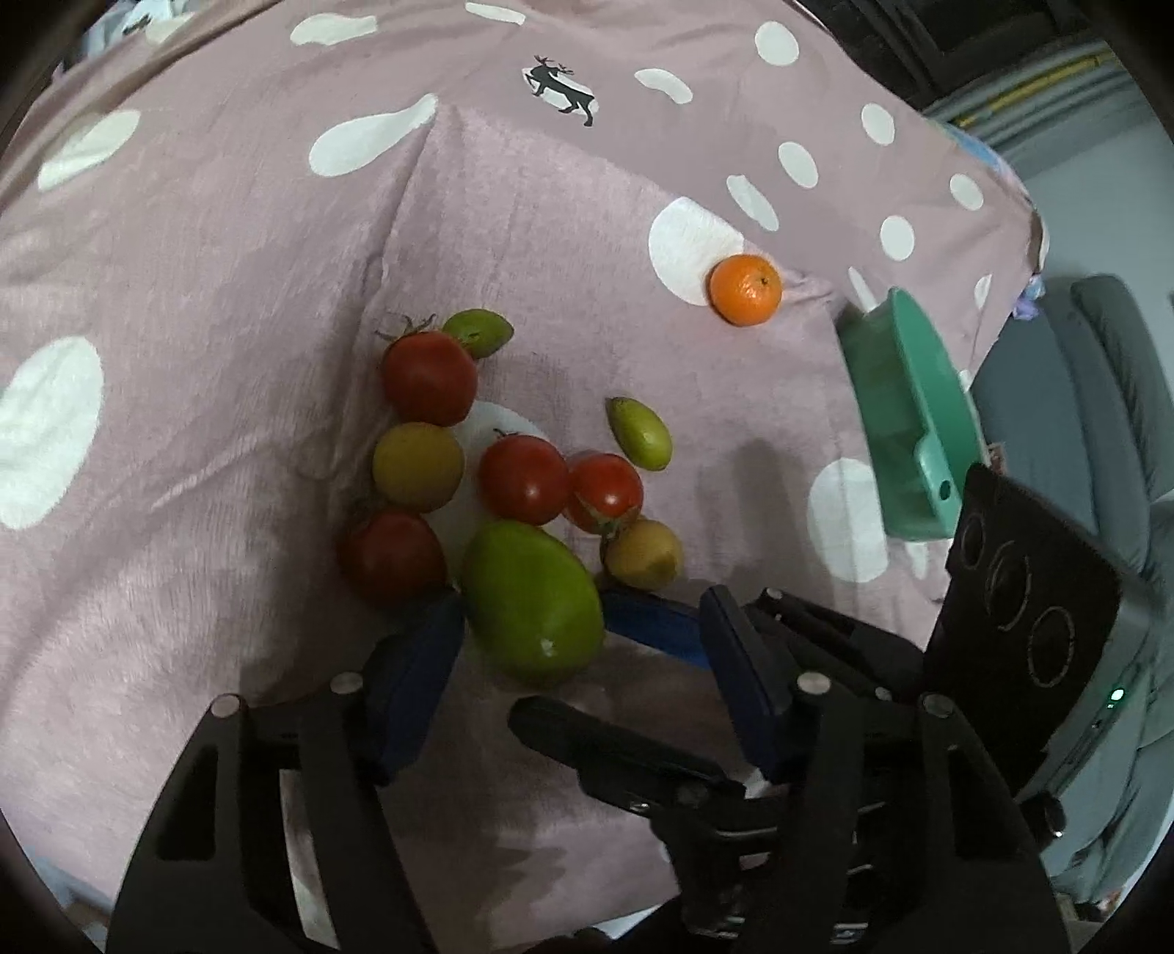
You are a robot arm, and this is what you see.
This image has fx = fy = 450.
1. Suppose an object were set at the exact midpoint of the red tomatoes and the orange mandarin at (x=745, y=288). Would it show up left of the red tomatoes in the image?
No
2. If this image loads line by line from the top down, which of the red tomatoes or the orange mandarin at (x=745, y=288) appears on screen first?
The orange mandarin
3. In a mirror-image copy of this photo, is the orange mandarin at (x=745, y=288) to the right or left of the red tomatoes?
Left
